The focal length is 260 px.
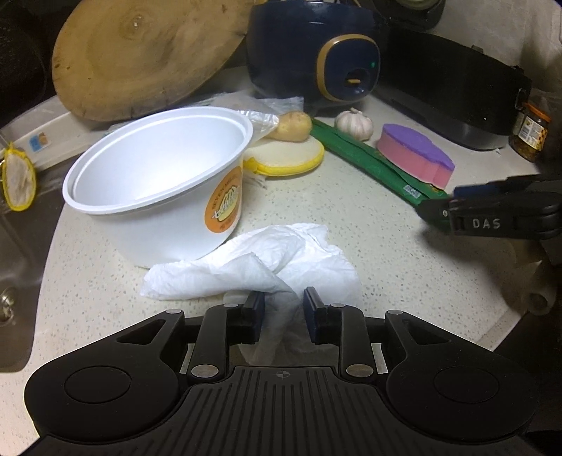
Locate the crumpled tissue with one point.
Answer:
[267,263]

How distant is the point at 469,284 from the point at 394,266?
0.236ft

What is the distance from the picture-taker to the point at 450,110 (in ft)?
1.041

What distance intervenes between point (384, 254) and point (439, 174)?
4.87 inches

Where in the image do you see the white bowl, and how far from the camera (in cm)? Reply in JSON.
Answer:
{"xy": [158, 182], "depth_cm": 24.2}

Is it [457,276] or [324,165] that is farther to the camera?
[324,165]

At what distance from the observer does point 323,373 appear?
0.060 metres

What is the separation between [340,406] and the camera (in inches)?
1.87

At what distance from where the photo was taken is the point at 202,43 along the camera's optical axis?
34.9 centimetres

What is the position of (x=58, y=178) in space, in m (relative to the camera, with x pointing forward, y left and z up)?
(0.336, 0.399, 0.096)

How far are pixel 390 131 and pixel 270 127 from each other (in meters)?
0.139

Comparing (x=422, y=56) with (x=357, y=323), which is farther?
(x=422, y=56)

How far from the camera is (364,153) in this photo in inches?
10.93

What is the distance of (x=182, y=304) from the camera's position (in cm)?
16.1

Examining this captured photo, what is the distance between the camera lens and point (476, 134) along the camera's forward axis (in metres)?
0.311

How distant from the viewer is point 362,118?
31.3 centimetres

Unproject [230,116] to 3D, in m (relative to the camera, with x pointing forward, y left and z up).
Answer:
(0.203, 0.043, 0.097)

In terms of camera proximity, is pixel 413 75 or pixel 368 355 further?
pixel 413 75

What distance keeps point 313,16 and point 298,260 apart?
309mm
